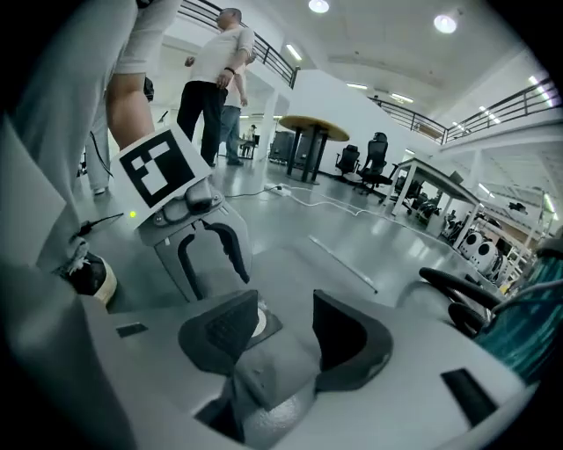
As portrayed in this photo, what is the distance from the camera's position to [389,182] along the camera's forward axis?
1882mm

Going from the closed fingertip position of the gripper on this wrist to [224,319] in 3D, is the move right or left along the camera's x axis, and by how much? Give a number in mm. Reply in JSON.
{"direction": "left", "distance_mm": 24}

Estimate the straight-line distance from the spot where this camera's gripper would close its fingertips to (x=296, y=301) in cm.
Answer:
19.2

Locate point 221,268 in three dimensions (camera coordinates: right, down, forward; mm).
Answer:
(-147, 101, 295)

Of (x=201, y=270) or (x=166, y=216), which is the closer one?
(x=166, y=216)

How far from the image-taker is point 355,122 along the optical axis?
289.4cm

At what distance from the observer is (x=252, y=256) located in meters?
0.355

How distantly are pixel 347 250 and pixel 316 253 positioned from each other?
14.8cm

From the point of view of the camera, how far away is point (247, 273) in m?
0.184

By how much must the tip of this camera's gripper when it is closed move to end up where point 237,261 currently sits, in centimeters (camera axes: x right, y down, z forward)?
(-5.8, -0.3, 7.5)

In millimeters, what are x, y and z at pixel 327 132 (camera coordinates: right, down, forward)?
(584, -1225, 1470)

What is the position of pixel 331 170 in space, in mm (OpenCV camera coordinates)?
(1422, -1656, 3607)

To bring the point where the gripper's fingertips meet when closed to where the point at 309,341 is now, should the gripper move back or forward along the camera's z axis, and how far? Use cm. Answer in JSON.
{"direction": "forward", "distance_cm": 8.4}

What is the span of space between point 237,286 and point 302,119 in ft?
5.461

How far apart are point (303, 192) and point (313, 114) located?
156.39 inches

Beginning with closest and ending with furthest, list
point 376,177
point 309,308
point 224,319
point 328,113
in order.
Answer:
point 224,319 → point 309,308 → point 376,177 → point 328,113

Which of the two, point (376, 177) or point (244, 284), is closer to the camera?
point (244, 284)

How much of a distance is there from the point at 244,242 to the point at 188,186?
0.324 feet

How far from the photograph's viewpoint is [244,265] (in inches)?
7.08

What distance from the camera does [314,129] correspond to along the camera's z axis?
1.474m

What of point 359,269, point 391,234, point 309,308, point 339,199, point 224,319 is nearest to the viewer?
point 224,319

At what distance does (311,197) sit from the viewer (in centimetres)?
103.6

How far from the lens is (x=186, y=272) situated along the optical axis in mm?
136

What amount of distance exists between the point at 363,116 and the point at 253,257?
4.584 m

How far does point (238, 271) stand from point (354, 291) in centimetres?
30.3

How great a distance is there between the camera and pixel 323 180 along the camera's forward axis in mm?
2351

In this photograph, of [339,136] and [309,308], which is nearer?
[309,308]
